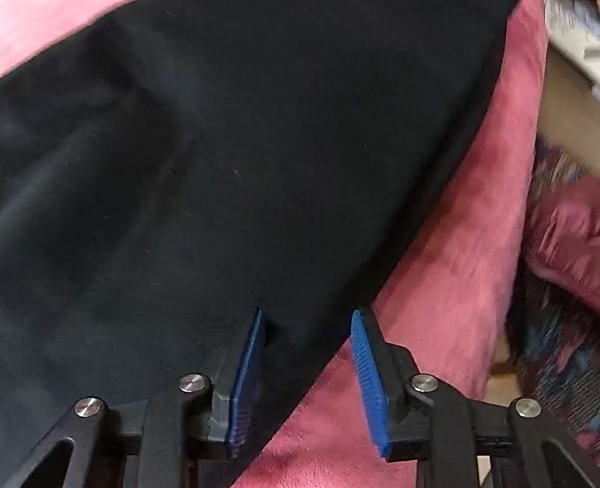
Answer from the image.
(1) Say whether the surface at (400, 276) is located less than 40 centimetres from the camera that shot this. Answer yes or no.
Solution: yes
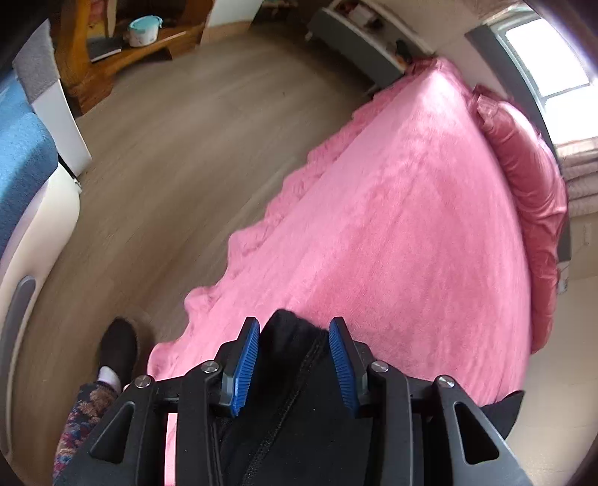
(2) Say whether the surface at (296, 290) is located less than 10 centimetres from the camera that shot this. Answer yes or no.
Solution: no
